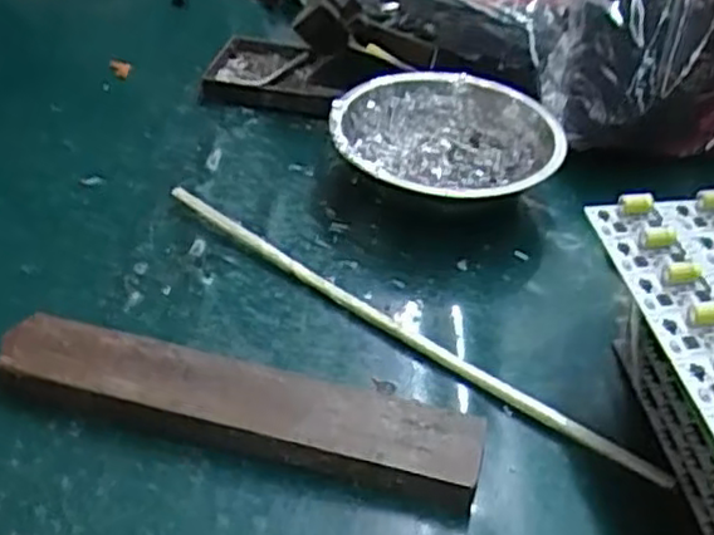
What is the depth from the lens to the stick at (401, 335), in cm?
40.6
